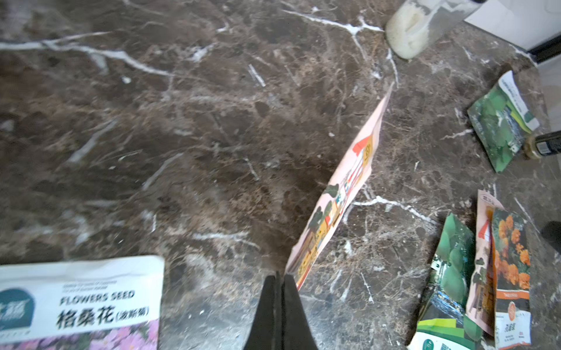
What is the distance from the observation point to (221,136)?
0.19m

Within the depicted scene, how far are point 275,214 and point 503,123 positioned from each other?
0.44m

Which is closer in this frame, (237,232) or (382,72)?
(237,232)

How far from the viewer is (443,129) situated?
0.979 ft

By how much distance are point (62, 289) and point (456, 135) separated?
47.8cm

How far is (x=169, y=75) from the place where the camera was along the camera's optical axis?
0.599 ft

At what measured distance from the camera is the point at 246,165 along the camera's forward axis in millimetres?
193

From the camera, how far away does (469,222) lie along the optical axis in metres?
0.29

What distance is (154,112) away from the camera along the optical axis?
0.571ft

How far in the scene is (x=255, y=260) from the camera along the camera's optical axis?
0.598ft

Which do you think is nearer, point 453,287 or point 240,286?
point 240,286

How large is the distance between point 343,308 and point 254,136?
19.0cm

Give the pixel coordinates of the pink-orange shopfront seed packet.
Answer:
(340, 193)

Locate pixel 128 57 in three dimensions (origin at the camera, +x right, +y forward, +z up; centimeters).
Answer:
(-13.2, 17.4, 9.8)

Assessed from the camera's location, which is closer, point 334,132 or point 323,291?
point 323,291

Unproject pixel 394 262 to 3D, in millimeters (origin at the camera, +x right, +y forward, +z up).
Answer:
(139, 234, -98)

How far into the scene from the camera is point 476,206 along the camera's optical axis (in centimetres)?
30.0

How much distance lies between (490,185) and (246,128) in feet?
1.31
